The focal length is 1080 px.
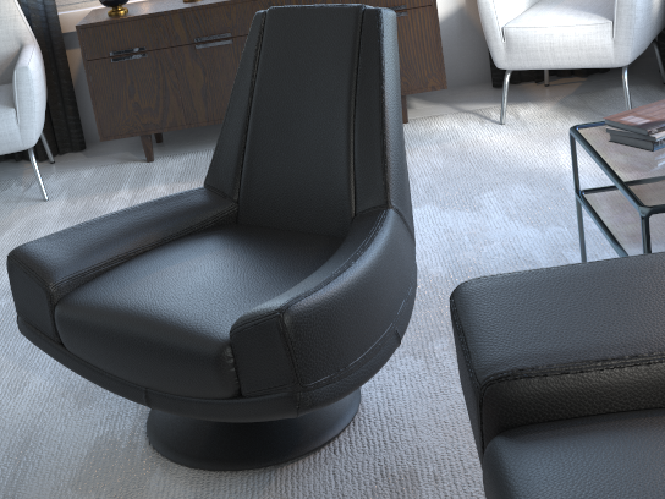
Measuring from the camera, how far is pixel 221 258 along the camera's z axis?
232 centimetres

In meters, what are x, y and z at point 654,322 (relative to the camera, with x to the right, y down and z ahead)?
(0.49, 0.11, 1.72)

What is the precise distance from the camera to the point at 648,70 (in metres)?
4.54

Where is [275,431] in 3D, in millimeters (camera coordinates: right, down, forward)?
(-120, 371, 2287)

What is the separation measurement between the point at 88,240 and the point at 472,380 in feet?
3.44

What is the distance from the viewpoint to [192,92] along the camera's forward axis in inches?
166

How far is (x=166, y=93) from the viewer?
166 inches

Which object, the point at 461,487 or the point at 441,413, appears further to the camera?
the point at 441,413

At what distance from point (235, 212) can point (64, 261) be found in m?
0.45

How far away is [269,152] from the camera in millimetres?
2506

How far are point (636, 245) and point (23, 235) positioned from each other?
7.17 feet

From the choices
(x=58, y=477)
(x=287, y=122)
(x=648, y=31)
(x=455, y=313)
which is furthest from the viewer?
(x=648, y=31)

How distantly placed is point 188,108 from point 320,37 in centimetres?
190

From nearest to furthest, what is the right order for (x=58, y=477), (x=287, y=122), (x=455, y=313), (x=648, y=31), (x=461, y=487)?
(x=455, y=313) < (x=461, y=487) < (x=58, y=477) < (x=287, y=122) < (x=648, y=31)

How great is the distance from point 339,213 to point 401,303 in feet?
1.01

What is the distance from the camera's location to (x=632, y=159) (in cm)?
240

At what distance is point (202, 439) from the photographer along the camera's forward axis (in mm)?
2299

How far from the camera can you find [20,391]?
2678mm

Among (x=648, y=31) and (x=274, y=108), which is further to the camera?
(x=648, y=31)

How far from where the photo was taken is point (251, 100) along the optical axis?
2535 mm

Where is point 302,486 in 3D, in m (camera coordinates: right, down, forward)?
(-0.06, 0.45, 2.17)

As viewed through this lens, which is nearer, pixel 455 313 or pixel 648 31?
pixel 455 313

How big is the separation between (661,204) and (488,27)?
200 centimetres
